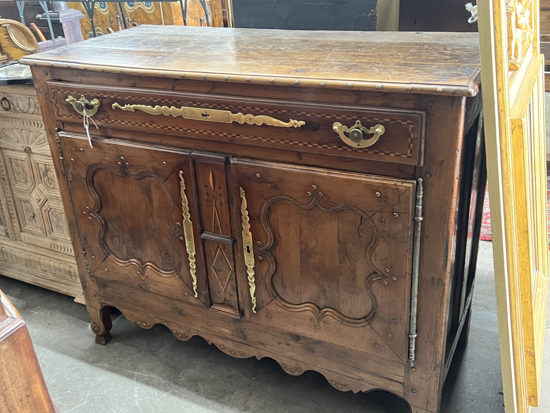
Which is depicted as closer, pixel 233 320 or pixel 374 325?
pixel 374 325

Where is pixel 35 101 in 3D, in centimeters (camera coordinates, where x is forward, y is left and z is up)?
(184, 85, 37)

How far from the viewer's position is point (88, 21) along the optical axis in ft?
14.9

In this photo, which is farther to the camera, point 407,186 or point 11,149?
point 11,149

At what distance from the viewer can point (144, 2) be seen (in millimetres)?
3881

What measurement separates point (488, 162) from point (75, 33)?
203 cm

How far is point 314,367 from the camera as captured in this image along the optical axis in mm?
1525

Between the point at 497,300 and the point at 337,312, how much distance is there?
1.43ft

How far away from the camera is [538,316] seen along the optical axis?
1.52 m

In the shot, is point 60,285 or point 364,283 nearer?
point 364,283

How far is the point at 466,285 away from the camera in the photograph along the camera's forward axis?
5.44 ft

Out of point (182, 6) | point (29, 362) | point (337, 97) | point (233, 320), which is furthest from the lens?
point (182, 6)

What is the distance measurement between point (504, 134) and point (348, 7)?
108 centimetres

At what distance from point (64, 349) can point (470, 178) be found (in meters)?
1.54

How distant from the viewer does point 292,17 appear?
202 cm

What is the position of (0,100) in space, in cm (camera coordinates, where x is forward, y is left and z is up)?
(192, 102, 39)

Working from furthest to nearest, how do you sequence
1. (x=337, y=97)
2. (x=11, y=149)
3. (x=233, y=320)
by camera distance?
(x=11, y=149)
(x=233, y=320)
(x=337, y=97)

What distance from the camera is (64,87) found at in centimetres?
149

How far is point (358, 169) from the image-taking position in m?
1.21

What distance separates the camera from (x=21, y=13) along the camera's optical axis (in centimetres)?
251

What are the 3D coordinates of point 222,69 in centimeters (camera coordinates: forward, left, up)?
(128, 13, 34)

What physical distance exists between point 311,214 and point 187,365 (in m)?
0.85

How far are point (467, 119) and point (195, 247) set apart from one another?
84cm
